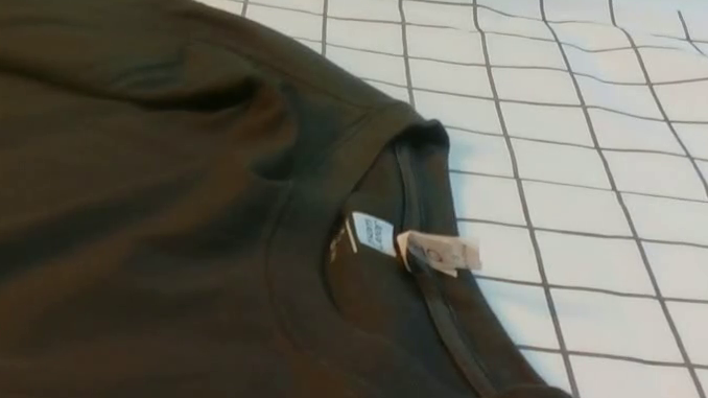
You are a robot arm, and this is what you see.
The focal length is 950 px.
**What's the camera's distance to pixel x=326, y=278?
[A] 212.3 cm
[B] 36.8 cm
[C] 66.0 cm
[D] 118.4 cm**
B

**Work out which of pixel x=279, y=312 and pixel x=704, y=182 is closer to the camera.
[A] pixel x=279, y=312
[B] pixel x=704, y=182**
A

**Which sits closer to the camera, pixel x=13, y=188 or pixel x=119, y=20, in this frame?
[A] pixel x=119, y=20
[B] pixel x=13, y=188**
B

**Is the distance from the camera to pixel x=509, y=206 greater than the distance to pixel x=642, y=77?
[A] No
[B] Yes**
A

